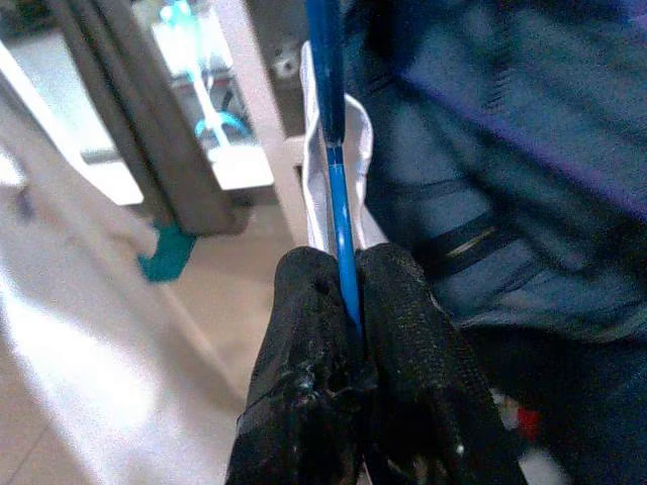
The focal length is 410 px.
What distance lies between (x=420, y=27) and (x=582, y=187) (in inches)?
4.61

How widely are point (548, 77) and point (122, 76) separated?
116.5 cm

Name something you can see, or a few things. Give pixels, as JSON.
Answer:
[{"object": "blue hanger", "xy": [339, 193]}]

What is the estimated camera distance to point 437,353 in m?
0.060

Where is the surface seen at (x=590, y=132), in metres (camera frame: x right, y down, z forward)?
(0.115, -0.043, 0.175)

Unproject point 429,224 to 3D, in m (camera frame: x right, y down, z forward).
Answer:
(0.067, -0.006, 0.259)

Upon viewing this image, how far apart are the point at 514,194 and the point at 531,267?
0.043 m

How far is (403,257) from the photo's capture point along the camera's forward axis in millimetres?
85

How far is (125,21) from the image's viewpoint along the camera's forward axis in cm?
98.3

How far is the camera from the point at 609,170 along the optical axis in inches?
6.82

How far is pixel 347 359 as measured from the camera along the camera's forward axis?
0.064 meters

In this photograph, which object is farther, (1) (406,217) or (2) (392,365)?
(1) (406,217)

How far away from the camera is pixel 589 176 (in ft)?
0.591

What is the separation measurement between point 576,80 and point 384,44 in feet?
0.345

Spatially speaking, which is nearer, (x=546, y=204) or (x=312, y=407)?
(x=312, y=407)

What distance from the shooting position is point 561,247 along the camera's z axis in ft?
0.671

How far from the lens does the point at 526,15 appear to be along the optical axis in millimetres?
186

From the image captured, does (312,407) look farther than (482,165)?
No
